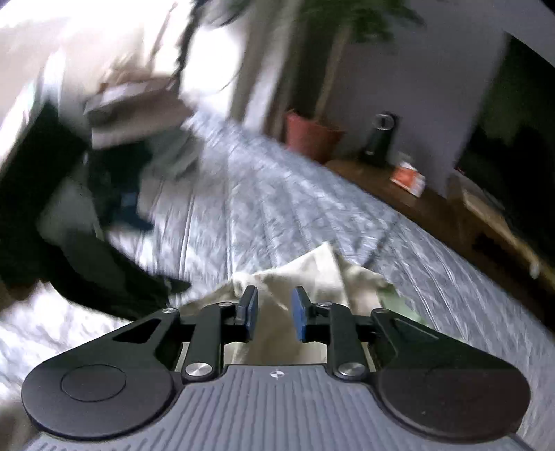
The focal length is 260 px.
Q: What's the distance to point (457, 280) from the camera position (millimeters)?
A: Approximately 347 mm
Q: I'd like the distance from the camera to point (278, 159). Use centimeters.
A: Approximately 48.8 cm
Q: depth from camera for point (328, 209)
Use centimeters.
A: Approximately 40.0 cm
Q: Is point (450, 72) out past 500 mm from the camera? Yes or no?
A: Yes
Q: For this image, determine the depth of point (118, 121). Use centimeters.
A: Approximately 30.3 cm
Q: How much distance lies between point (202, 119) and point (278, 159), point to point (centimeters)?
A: Approximately 25.3 cm
